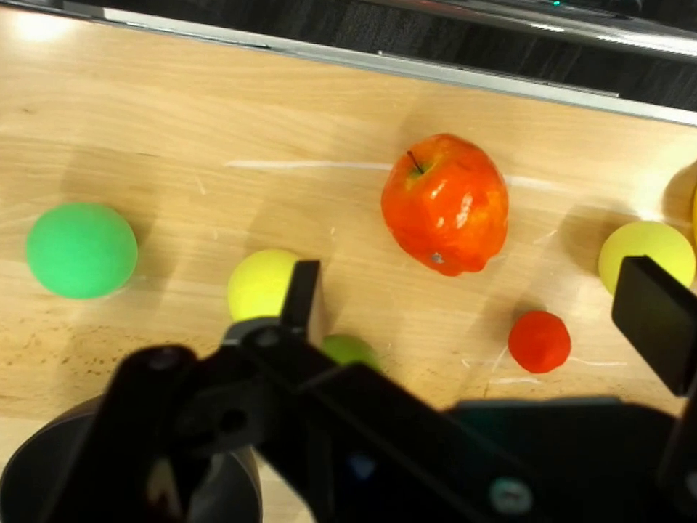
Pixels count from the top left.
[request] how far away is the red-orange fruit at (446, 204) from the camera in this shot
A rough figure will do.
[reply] Its depth is about 29 centimeters.
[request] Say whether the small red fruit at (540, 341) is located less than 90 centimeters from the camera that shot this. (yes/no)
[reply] yes
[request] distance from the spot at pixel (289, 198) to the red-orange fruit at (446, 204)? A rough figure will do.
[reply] approx 12 centimeters
